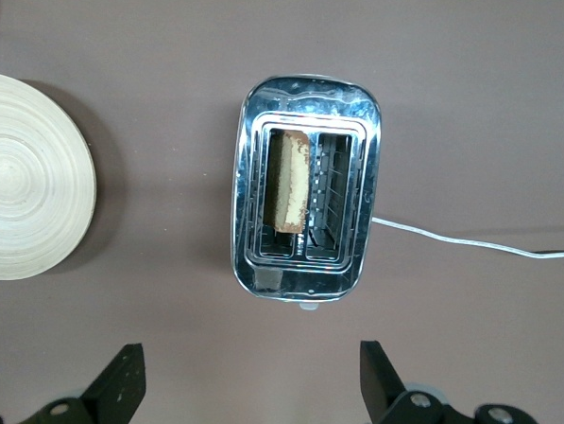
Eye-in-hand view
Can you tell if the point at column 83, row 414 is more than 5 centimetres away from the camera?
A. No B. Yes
B.
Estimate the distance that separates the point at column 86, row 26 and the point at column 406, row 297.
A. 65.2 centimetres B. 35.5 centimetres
A.
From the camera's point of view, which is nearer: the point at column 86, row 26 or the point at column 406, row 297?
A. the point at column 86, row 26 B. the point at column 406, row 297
A.
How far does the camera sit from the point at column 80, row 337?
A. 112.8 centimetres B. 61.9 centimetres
B.
